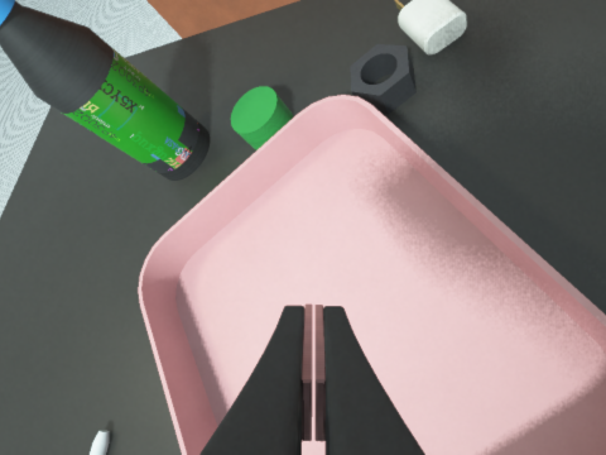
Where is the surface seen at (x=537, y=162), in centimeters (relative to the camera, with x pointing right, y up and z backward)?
(12.4, 3.5, -21.2)

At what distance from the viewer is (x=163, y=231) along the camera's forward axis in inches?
13.00

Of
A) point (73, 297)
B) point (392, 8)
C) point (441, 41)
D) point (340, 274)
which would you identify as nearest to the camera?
point (340, 274)

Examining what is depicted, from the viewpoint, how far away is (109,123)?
0.28 m

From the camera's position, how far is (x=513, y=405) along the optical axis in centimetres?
17.6

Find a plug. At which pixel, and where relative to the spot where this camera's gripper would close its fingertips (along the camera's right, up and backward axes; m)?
[432, 23], offset (0.080, 0.159, -0.145)

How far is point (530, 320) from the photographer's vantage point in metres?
0.18

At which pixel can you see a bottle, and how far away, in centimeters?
(94,85), 25.3 centimeters

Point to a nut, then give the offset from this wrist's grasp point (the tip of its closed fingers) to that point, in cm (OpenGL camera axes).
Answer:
(381,67), offset (5.2, 13.9, -16.6)

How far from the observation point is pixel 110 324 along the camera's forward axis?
1.047 feet

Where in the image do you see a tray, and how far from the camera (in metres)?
(403, 292), 0.216 metres

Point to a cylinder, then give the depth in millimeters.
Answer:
(259,115), 287 millimeters

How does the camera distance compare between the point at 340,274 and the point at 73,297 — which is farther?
the point at 73,297

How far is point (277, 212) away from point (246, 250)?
3.5 cm

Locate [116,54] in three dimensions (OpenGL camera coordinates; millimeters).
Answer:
(-130, 120, -268)

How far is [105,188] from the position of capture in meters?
0.40

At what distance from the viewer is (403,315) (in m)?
0.21

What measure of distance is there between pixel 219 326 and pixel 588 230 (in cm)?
21.7

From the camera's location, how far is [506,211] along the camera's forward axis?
210 mm

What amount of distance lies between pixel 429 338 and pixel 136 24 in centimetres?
246.0

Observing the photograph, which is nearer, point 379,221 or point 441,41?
point 379,221

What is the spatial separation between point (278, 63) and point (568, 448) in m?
0.32
